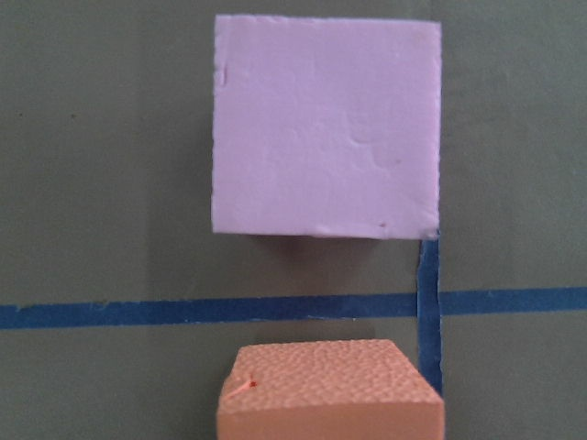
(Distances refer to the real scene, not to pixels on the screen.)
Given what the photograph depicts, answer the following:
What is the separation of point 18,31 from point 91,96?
40 mm

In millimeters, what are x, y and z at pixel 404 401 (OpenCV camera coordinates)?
(29, 47, 111)

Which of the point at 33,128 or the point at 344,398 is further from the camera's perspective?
the point at 33,128

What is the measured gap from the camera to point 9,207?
17.3 centimetres

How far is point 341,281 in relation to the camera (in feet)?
0.578

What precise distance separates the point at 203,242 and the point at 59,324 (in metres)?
0.067

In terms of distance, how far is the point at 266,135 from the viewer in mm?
117

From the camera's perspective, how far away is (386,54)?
4.60 inches

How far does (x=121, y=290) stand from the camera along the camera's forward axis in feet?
0.572

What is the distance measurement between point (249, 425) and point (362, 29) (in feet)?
0.360

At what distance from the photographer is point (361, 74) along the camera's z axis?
117mm

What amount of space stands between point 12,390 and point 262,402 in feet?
0.406

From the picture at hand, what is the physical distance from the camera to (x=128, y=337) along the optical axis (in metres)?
0.174

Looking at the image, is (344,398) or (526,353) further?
(526,353)

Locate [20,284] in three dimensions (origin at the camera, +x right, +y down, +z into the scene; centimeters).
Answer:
(-11.1, 2.6, 17.3)

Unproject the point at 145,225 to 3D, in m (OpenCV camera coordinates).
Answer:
(-0.061, 0.002, 0.175)

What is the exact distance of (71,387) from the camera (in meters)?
0.174

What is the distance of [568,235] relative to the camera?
0.178 m

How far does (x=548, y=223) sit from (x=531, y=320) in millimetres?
41

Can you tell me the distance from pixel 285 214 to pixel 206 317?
0.259 feet
